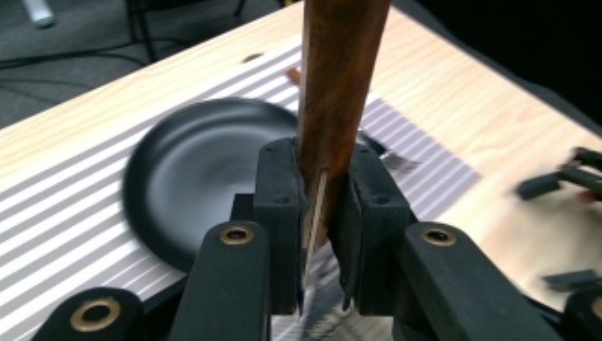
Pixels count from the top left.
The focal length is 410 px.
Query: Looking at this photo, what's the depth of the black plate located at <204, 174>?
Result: About 40.5 centimeters.
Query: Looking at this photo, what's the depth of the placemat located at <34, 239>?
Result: About 35.8 centimeters.
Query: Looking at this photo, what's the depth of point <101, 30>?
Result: About 144.8 centimeters.
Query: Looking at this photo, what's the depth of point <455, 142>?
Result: About 47.0 centimeters.
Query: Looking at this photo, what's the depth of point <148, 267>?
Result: About 35.3 centimeters.
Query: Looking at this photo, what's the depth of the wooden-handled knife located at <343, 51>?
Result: About 6.6 centimeters.
